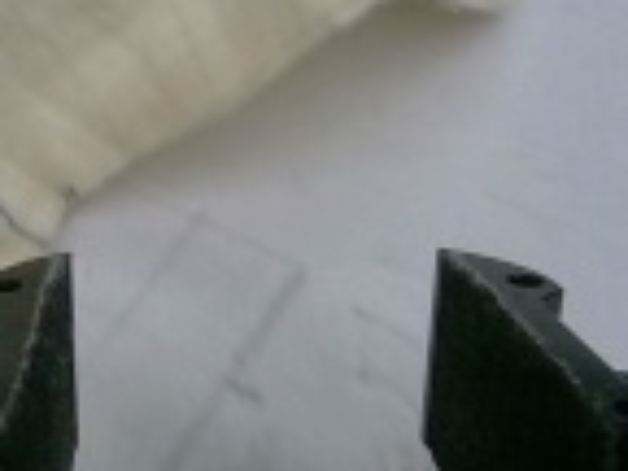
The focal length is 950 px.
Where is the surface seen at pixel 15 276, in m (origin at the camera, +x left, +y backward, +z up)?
(0.030, -0.093, -0.004)

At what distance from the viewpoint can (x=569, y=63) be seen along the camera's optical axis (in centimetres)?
18.8

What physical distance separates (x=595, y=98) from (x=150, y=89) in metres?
0.08

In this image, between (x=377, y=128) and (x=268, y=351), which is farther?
(x=377, y=128)

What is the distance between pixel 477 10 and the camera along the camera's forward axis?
0.19m

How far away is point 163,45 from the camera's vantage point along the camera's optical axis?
0.16 m

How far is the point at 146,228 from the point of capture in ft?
0.51

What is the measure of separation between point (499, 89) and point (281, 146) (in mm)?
42

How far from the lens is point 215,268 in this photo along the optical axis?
153mm

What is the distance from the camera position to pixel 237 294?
0.15 m

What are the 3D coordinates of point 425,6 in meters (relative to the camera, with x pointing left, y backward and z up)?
(-0.021, -0.194, 0.044)

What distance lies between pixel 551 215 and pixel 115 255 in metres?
0.07

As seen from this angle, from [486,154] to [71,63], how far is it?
0.07 meters

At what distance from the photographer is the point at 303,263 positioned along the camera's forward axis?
0.15 m

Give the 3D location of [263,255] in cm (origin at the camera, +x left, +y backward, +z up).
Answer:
(0.9, -15.6, -0.3)

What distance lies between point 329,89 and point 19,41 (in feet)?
0.19

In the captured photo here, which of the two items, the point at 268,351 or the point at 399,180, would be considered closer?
the point at 268,351

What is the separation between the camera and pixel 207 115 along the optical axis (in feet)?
0.54

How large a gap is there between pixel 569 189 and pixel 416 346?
1.65 inches

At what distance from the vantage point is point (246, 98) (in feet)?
0.57
